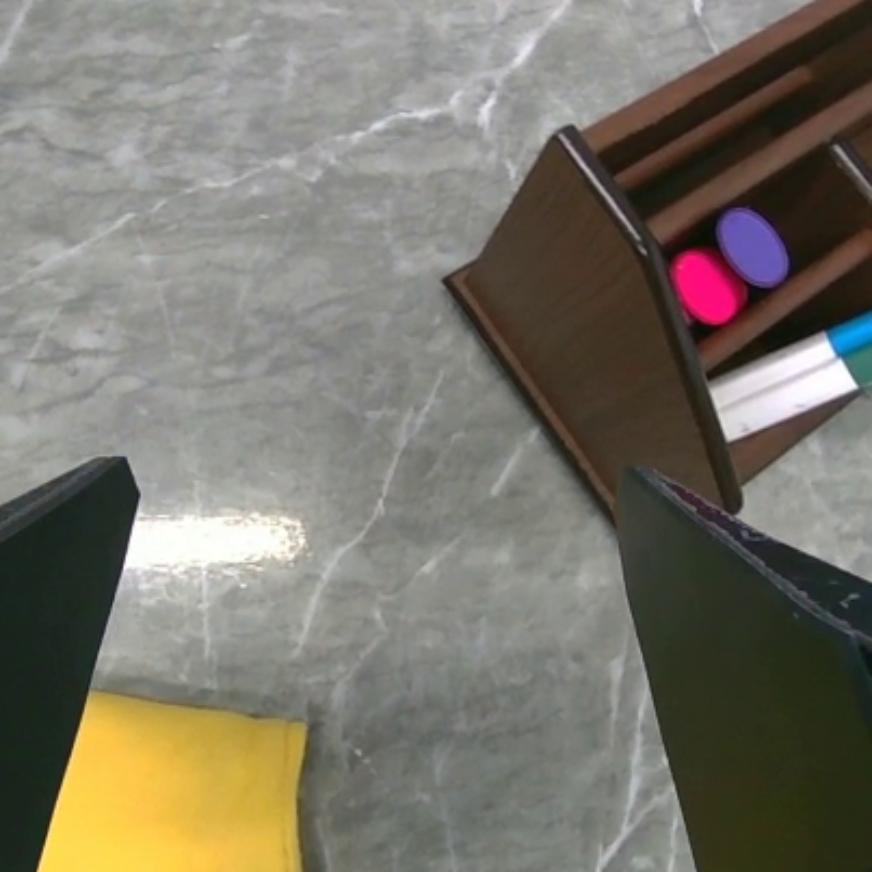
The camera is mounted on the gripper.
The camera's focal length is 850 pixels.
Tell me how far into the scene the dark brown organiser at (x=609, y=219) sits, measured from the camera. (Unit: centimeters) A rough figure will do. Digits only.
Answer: 25
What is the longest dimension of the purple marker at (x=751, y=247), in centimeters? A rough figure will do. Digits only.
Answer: 3
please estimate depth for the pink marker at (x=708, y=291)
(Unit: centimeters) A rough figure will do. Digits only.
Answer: 27
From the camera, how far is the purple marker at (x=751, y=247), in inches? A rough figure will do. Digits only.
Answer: 10
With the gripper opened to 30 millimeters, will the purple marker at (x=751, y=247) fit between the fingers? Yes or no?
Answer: yes
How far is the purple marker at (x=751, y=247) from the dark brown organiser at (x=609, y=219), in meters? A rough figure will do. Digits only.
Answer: 0.04
